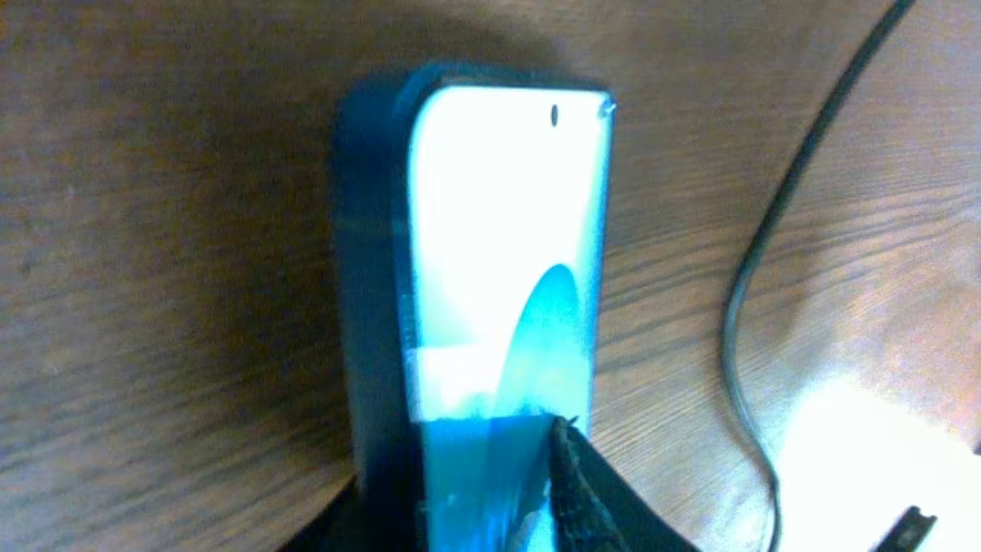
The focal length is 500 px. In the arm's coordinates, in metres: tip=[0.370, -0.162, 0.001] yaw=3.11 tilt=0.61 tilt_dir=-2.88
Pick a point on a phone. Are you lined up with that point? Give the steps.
Phone: at (471, 144)
Going straight down, the gripper lands at: (486, 453)
Gap right in the picture ~ -0.009 m
Gap up in the picture ~ 0.058 m
Picture right, in the arm's axes = (cos(yaw), sin(yaw)) = (cos(3.11), sin(3.11)) = (-1.000, 0.032)
Picture up, in the arm's axes = (-sin(yaw), cos(yaw)) = (-0.032, -1.000)
Move = gap right * picture right + gap up * picture up = -0.009 * (-1.000, 0.032) + 0.058 * (-0.032, -1.000) = (0.007, -0.058) m
Target = tip + move = (0.370, -0.162) + (0.007, -0.058) = (0.377, -0.220) m
Distance to move = sqrt(0.007**2 + (-0.058)**2) = 0.058 m
Lined up (within 0.02 m)? 0.058 >= 0.02, so no
